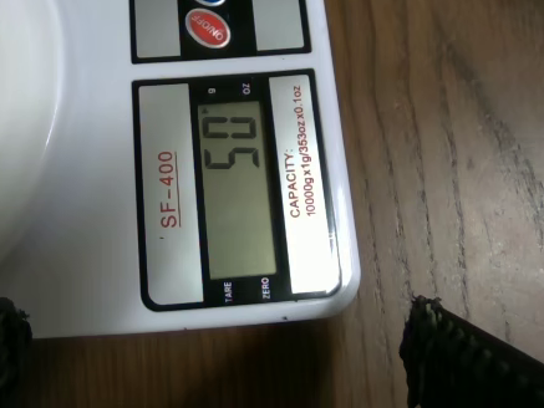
- Calculate the tool-frame translation, excluding approach, that aligns the gripper with the scale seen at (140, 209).
- left 2.2 centimeters; up 1.5 centimeters
- Is the scale beyond where the jaws end up after a 6.1 centimeters advance along their pointing direction? Reply YES or NO.
- NO
